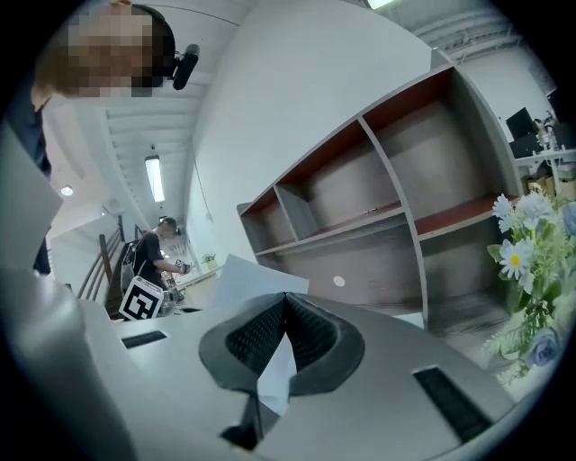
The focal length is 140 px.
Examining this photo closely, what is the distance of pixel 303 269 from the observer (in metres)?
0.633

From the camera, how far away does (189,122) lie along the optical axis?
1.308m

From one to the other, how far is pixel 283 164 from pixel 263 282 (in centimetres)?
48.8

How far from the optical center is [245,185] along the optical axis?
0.808m

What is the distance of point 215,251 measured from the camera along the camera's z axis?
1712mm

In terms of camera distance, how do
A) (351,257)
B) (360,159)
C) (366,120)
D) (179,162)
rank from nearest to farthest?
(366,120)
(360,159)
(351,257)
(179,162)

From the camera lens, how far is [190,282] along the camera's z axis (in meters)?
0.848

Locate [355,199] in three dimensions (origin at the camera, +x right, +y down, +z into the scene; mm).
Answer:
(212, -93, 401)

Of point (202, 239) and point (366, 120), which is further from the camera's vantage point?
point (202, 239)

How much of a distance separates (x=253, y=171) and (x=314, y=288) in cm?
69.7

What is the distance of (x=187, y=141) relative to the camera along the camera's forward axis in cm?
158.0

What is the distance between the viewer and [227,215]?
112.2cm

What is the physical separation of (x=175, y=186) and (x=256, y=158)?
9.459ft

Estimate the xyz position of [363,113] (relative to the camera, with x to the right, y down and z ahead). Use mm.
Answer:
(155, -237, 210)

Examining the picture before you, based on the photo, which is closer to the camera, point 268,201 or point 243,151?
point 268,201

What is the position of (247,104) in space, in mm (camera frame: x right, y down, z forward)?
(-239, -723, 615)

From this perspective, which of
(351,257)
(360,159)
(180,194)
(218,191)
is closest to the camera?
(360,159)

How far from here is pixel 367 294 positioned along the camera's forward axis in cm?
43.8

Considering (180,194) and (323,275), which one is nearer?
(323,275)

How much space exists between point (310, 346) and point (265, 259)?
2.065ft

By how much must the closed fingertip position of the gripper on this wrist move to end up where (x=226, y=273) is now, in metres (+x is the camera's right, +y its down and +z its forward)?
(-0.126, 0.043, 0.165)

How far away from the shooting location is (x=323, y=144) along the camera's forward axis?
295 millimetres

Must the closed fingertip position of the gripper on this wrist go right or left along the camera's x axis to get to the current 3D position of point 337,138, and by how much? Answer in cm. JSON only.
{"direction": "right", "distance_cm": 12.5}

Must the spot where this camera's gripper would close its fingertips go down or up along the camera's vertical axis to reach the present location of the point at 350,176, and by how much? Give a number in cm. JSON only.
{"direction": "up", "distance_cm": 21.8}

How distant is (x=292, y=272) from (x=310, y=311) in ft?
2.094

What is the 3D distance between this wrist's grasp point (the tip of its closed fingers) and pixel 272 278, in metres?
0.206

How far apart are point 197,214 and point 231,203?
1453 millimetres
